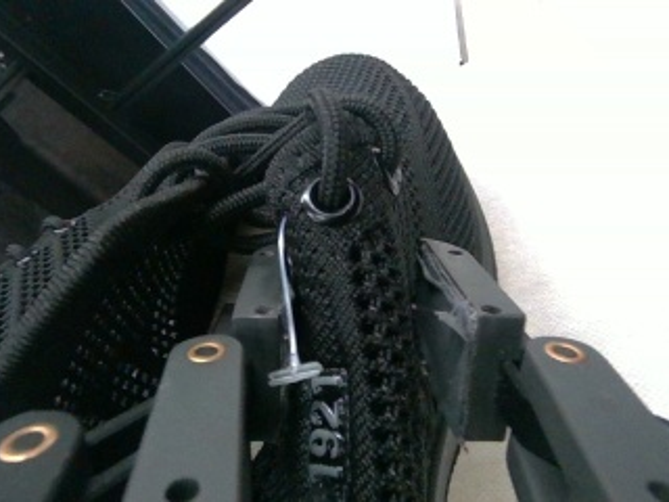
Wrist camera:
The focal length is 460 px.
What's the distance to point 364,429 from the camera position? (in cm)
8.5
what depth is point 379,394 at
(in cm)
8.7
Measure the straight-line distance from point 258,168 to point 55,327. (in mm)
71
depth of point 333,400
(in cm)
8.6
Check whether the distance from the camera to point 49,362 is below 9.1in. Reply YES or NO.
YES
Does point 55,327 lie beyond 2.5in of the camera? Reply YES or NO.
YES
